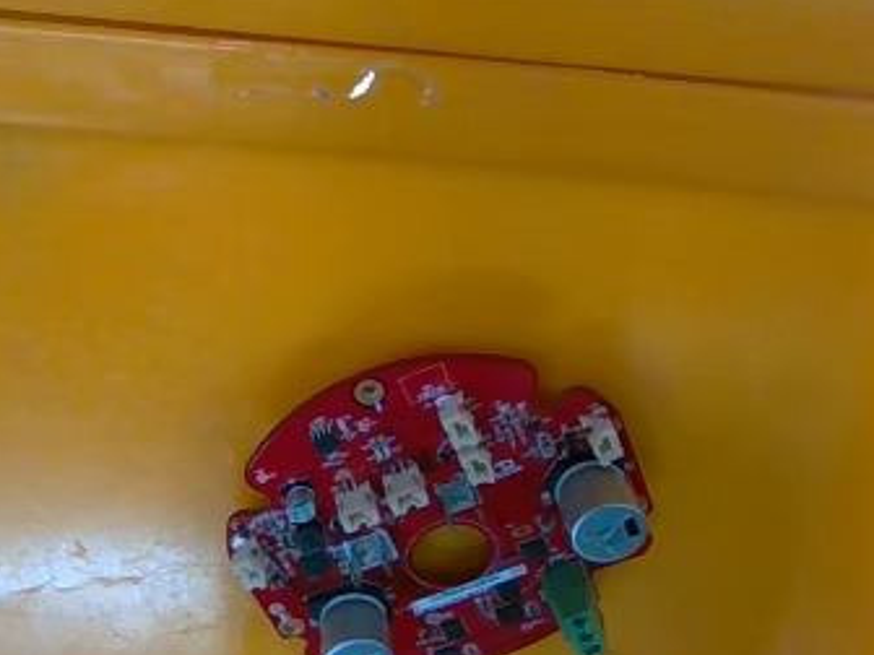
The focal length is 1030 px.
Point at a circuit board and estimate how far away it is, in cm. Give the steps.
Location: (362, 479)
Edges: (232, 563), (636, 462)
Size in the image = √((636 - 232)² + (563 - 462)²) = 416 px
Real size ≈ 9.2 cm
Depth = focal length · real size / size in the image = 1030 · 9.2 / 416 = 22.8 cm
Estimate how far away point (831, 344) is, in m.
0.221
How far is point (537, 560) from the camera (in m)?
0.231
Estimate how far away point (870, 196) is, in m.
0.145
